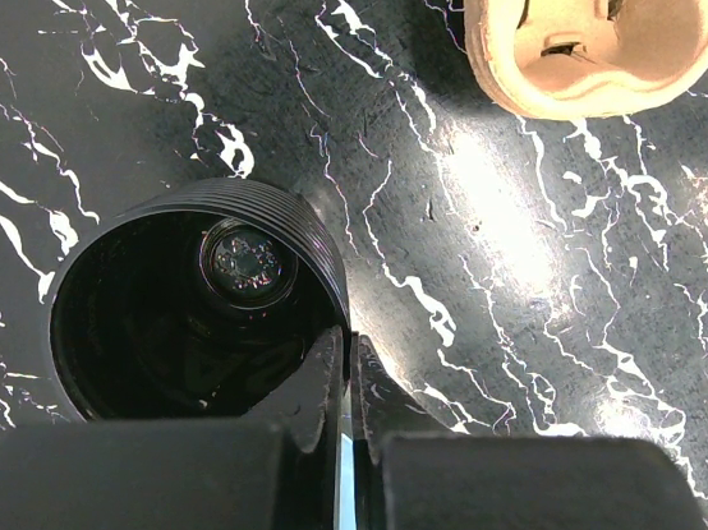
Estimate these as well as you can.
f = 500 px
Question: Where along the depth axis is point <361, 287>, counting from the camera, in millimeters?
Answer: 297 mm

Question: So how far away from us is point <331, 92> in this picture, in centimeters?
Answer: 26.8 cm

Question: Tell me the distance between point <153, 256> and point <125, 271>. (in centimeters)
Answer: 2.0 cm

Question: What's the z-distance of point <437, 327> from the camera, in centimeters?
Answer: 30.6 cm

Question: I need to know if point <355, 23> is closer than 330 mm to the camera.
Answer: Yes

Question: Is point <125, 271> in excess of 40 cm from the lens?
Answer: No

